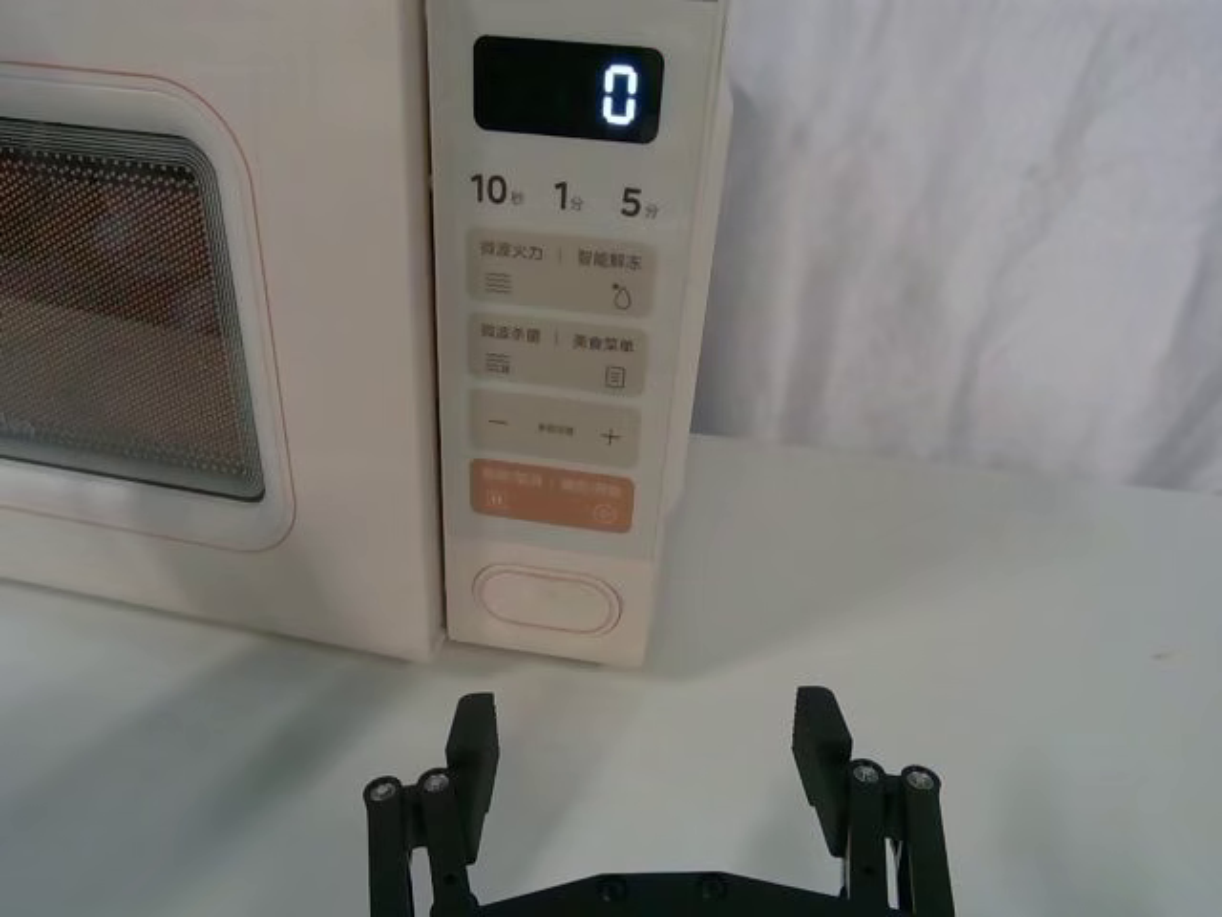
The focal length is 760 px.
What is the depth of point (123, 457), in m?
0.292
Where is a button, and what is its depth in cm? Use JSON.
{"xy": [527, 597], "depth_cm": 28.6}
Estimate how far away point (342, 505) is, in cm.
28.0
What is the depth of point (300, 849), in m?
0.234
